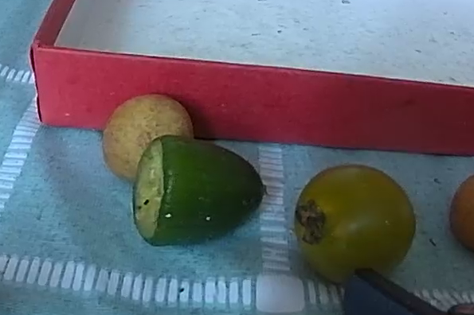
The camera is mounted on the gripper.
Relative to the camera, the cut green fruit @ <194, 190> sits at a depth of 0.16m.
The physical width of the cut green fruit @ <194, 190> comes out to 0.04m.
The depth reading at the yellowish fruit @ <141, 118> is 0.19m.
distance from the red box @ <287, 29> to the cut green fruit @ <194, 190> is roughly 0.15m
